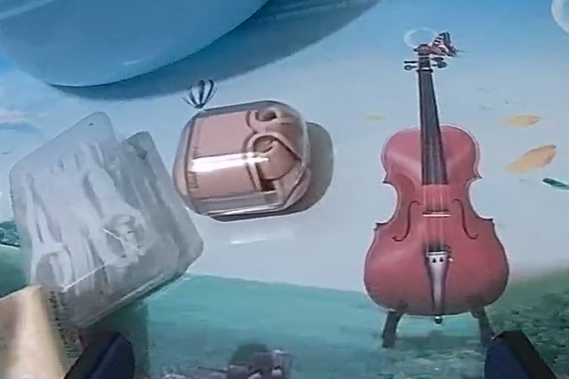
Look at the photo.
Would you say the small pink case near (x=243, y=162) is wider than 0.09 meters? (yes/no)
no
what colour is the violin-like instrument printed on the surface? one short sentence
It's a pinkish red.
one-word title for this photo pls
Tabletop
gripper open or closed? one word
Open
